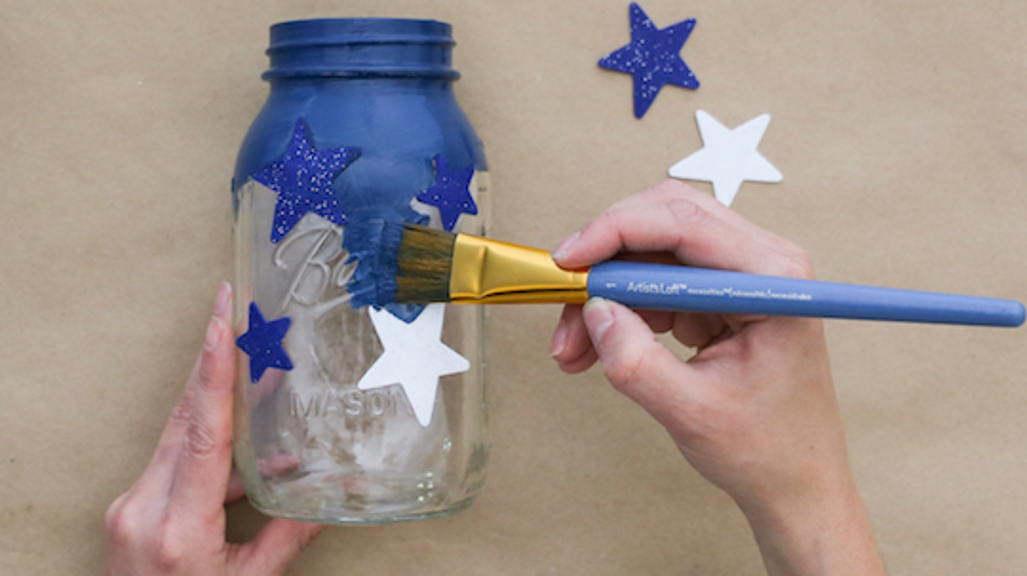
i need the depth for the white star on kraft paper at x=727, y=156
(in inches) Reply in plain English.
The camera is 22.8 inches from the white star on kraft paper at x=727, y=156.
Need depth of the spot at pixel x=754, y=453 from the camera. (in inches) Reply in plain English.
Somewhere near 19.0 inches.
For the paintbrush at x=626, y=284 and the glass jar at x=295, y=274, whose distance to the camera is larger? Reply in plain English.
The more distant is the glass jar.
Is the separation between the blue glitter foam star at x=305, y=181 and the camera under 39 inches?
Yes.
Estimate the distance that separates the blue paintbrush handle at x=790, y=295 and the blue glitter foam star at x=305, y=181. (in inches) Reply in plain English.
They're about 6.5 inches apart.
Give the 3D distance separating the paintbrush at x=626, y=284 and the white star on kraft paper at x=727, y=156. (in inches) Reply in plain English.
~5.5 inches
In this picture, how far from the camera is the blue paintbrush handle at x=790, y=295? (in inches) Reply in plain English.
It's about 17.2 inches away.
